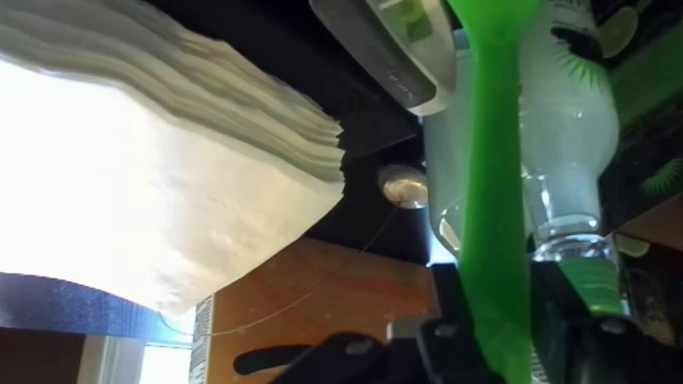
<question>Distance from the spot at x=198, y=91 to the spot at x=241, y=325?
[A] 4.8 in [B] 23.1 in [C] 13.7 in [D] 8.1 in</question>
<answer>D</answer>
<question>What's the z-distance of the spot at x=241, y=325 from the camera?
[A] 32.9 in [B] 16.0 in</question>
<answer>B</answer>
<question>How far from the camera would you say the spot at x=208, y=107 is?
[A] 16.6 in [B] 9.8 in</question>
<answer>B</answer>
